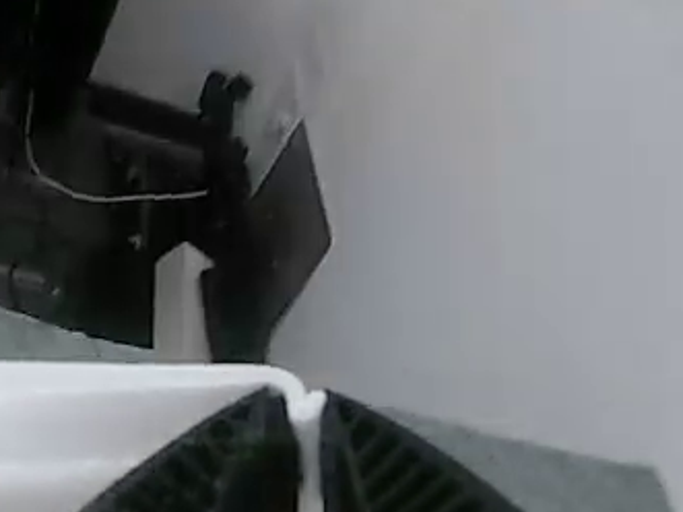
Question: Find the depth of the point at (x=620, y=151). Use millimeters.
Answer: 626 mm.

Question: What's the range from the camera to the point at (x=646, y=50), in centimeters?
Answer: It's 62 cm away.

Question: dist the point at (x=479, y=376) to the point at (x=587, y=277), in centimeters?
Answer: Best guess: 13 cm.

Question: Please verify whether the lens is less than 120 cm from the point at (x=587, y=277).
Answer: Yes.

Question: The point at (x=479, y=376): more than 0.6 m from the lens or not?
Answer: Yes.

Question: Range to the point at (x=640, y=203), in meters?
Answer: Estimated at 0.60 m.

